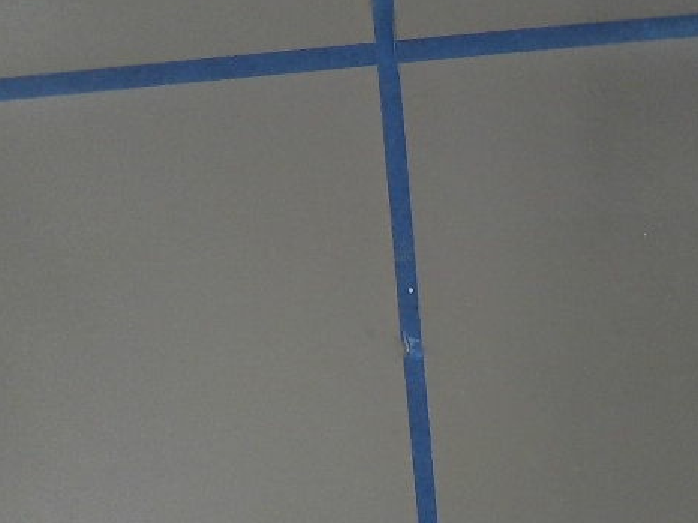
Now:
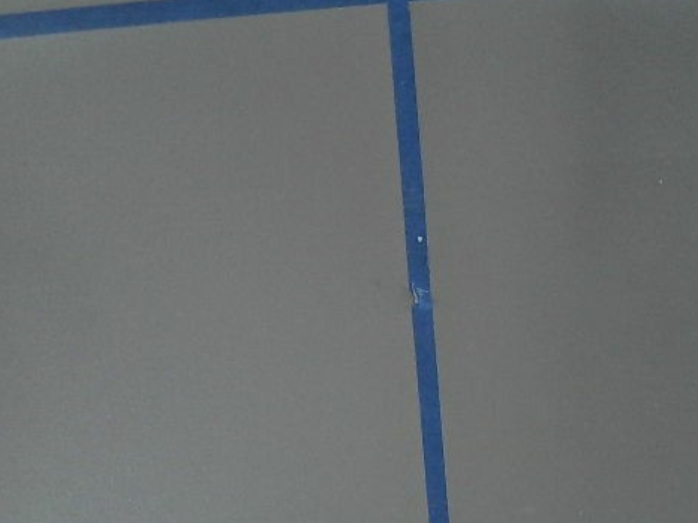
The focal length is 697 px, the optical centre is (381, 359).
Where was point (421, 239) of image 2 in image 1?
[412, 290]
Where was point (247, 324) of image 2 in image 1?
[244, 373]
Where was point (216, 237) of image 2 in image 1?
[213, 290]
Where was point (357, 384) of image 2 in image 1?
[350, 430]
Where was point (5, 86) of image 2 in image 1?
[8, 146]
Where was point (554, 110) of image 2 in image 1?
[541, 166]
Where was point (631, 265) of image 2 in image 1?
[616, 315]
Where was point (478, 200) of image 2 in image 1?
[467, 252]
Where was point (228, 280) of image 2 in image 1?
[225, 331]
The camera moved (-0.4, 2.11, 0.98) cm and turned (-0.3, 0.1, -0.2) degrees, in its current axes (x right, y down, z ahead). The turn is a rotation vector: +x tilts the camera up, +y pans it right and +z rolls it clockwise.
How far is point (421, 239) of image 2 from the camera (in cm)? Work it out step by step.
In image 1: (412, 290)
Lens distortion: small
With the camera's turn undone = (412, 290) rotated by (0.3, -0.1, 0.2) degrees = (411, 286)
Parallax in y = 286 - 239 = 47 px
Pixels from centre = 286 - 359 = -73 px
Depth = (focal length * move down - pixels from centre * move ahead) / parallax = (697 * 2.11 - (-73) * 0.98) / 47 = (1470.67 - (-71.54)) / 47 = 1542.21 / 47 = 32.8 cm
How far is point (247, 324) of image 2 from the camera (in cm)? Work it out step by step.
In image 1: (244, 373)
Lens distortion: small
With the camera's turn undone = (244, 373) rotated by (0.3, -0.1, 0.2) degrees = (243, 369)
Parallax in y = 369 - 324 = 45 px
Pixels from centre = 369 - 359 = 10 px
Depth = (focal length * move down - pixels from centre * move ahead) / parallax = (697 * 2.11 - 10 * 0.98) / 45 = (1470.67 - 9.8) / 45 = 1460.87 / 45 = 32.5 cm
